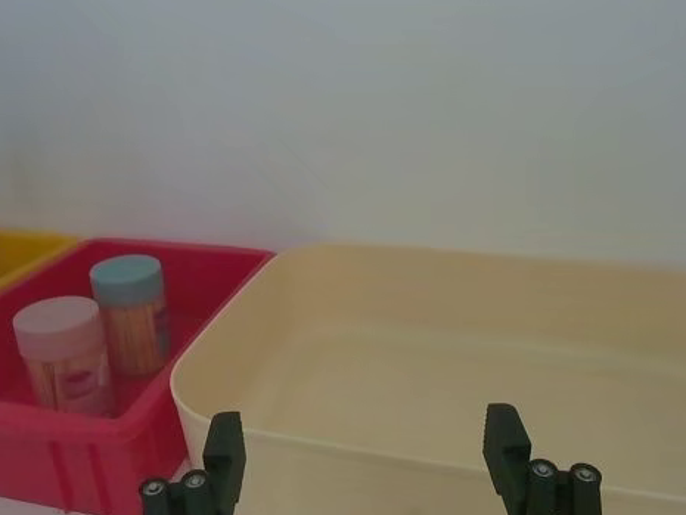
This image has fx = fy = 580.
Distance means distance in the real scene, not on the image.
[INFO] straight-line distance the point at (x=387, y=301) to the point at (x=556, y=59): 21.6 centimetres
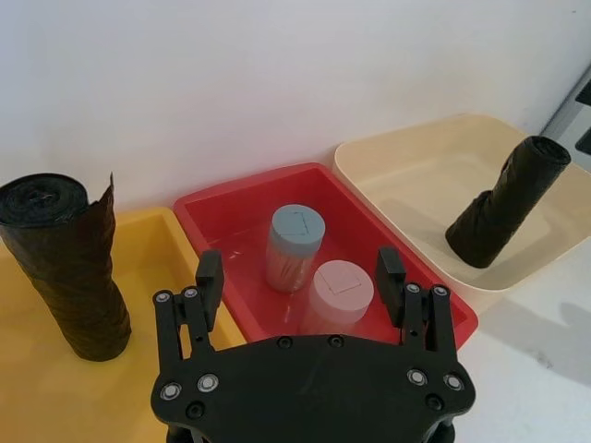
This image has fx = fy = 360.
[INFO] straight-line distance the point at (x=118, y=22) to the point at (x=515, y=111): 72.6 centimetres
